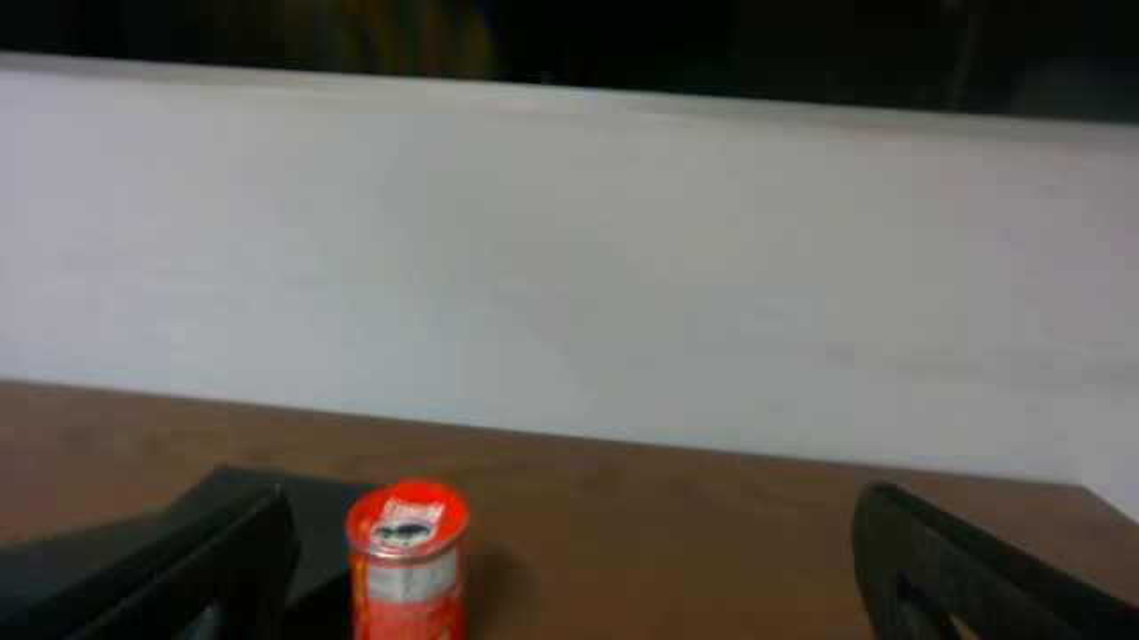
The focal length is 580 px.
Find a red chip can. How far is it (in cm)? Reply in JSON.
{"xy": [404, 525], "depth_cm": 34.0}
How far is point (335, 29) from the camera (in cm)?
62.5
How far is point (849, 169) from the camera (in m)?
0.564
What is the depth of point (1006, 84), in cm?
58.0
